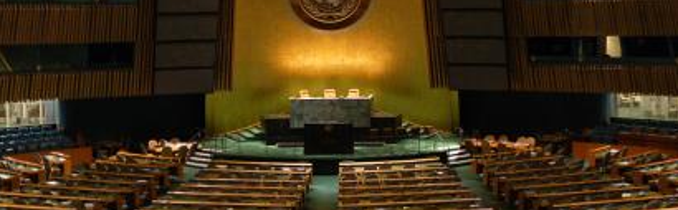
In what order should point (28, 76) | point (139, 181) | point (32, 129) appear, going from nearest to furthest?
point (139, 181) < point (28, 76) < point (32, 129)

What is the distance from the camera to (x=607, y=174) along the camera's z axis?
2323 cm

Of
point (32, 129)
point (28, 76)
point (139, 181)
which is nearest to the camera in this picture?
point (139, 181)

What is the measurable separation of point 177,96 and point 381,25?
677 centimetres

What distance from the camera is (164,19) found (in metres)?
27.5

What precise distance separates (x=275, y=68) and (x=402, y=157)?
700 cm

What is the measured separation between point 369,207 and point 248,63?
15076 millimetres

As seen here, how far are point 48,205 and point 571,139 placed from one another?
17256mm

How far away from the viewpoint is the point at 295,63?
32638mm

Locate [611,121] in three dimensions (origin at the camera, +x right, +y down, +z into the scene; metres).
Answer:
(8.79, 0.53, 33.42)

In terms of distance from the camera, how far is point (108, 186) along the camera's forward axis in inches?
839

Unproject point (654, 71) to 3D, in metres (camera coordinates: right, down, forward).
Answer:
(7.90, -0.83, 25.92)

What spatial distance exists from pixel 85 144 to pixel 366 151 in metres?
8.70

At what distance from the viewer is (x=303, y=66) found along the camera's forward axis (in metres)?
32.7

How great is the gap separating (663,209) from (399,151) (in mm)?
11329

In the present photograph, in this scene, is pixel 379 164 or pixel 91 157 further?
pixel 91 157

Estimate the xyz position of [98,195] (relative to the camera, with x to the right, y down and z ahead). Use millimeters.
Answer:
(-4715, 1781, 20178)

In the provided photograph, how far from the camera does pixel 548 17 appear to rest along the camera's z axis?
27.2 meters

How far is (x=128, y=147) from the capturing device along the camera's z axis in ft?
101

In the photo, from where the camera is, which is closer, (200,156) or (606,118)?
(200,156)

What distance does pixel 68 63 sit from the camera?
90.2 ft

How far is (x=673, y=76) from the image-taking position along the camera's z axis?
83.4ft

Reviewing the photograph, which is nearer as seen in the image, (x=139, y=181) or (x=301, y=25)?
(x=139, y=181)
